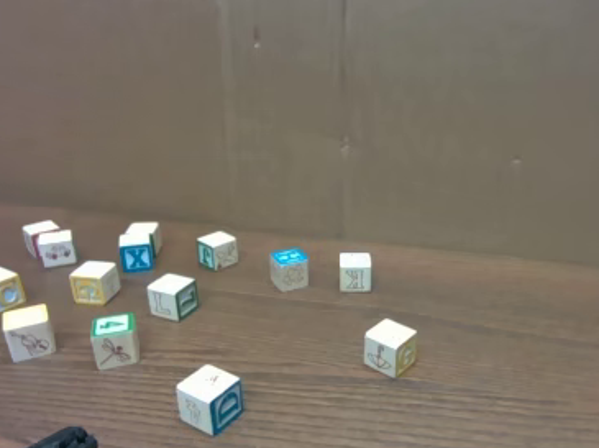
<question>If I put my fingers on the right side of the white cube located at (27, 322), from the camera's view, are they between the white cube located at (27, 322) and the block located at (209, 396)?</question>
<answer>Yes.</answer>
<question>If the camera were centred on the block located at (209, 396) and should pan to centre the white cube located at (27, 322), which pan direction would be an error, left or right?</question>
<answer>Right.</answer>
